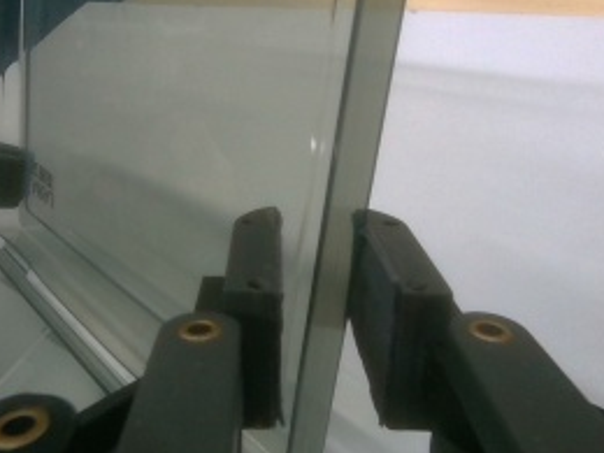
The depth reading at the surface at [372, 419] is 152 mm.
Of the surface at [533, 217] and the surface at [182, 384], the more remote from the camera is the surface at [533, 217].
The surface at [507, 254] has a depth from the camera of 171 mm.
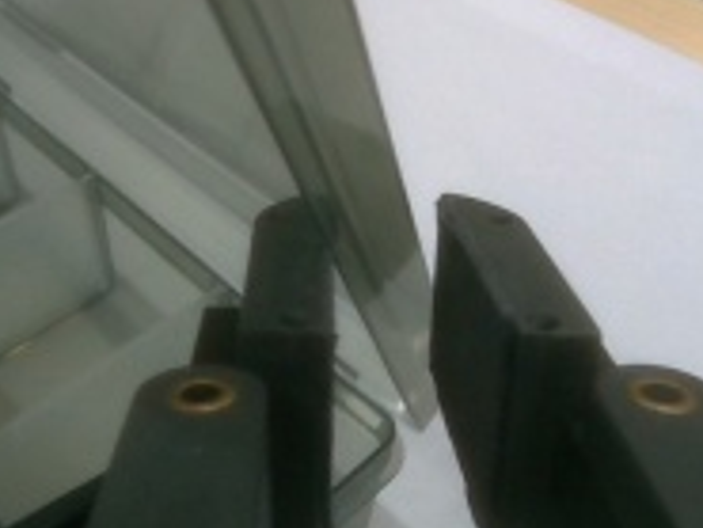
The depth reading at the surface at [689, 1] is 403 mm.
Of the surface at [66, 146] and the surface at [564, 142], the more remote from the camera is the surface at [564, 142].
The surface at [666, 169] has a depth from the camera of 282 mm.
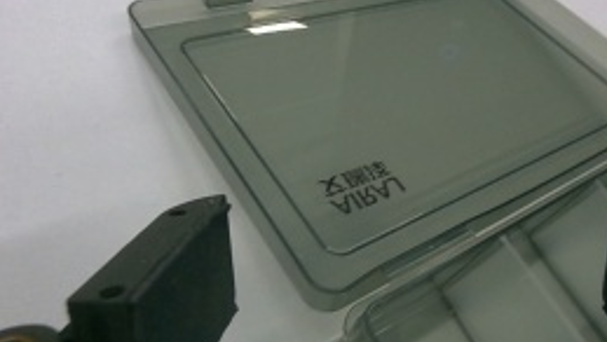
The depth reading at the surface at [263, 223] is 157 mm.
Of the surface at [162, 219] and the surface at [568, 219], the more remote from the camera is the surface at [568, 219].
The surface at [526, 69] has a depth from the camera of 245 mm.
